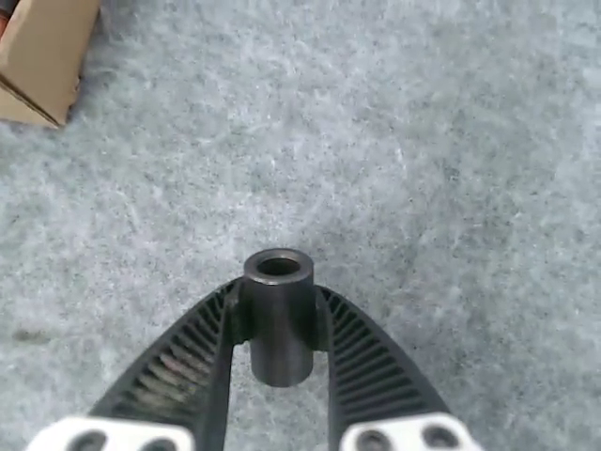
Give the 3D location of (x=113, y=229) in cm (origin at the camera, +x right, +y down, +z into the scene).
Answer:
(-7.2, 0.1, 15.5)

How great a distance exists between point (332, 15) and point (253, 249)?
0.104m

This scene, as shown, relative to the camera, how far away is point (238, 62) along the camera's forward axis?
171 millimetres

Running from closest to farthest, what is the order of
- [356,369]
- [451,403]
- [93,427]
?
[93,427], [356,369], [451,403]

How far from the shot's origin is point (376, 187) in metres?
0.164

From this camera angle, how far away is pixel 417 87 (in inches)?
6.80

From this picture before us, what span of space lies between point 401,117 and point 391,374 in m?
0.111

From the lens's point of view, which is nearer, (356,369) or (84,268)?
(356,369)

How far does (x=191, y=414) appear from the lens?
8.0 cm

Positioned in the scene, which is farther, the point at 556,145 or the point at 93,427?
the point at 556,145

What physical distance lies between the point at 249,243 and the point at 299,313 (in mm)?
50

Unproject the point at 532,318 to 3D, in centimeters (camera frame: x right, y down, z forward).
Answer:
(8.2, 3.4, 15.6)

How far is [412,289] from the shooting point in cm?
15.6

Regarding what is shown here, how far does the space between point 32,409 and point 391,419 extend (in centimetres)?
12.6

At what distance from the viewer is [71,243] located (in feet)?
0.503

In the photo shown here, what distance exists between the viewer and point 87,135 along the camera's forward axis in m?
0.162

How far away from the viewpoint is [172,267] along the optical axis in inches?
6.06

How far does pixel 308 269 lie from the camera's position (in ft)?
0.385

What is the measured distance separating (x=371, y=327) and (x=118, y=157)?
11.5cm

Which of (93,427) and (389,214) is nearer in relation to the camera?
(93,427)

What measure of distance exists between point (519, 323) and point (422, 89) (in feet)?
0.321

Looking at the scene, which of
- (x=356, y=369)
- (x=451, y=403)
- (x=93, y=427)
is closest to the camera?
(x=93, y=427)

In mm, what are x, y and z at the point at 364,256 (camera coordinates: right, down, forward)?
(21, 12, 158)
